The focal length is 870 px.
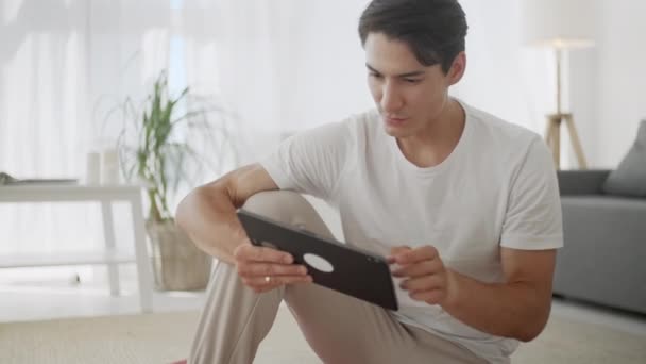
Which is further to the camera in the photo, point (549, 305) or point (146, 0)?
point (146, 0)

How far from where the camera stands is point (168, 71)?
4.06 metres

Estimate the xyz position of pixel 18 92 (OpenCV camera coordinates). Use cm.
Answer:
(-131, -39, 376)

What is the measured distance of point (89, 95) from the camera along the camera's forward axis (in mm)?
3873

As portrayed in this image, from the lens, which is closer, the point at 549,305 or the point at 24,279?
the point at 549,305

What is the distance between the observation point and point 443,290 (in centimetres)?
130

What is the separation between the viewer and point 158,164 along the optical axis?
3791mm

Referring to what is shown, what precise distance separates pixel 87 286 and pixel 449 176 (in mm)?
2709

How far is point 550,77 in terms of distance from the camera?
16.3 feet

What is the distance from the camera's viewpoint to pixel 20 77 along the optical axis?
376cm

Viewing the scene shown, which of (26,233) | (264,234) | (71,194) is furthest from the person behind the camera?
(26,233)

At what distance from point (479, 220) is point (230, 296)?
454 mm

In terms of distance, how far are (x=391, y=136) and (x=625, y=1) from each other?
338 cm

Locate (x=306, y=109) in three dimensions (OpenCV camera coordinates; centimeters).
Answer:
(-8, -37, 440)

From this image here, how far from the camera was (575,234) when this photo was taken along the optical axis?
3.28 metres

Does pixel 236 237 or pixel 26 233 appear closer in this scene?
pixel 236 237

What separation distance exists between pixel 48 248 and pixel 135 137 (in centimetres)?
62

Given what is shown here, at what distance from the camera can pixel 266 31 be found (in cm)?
426

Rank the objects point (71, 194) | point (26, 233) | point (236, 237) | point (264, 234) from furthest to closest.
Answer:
point (26, 233) > point (71, 194) > point (236, 237) > point (264, 234)

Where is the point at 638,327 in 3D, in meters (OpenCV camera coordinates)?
(1.07, 0.49, 2.96)

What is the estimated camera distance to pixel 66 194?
10.4 feet

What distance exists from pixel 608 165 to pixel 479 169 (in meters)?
3.55

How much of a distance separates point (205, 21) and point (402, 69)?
285cm
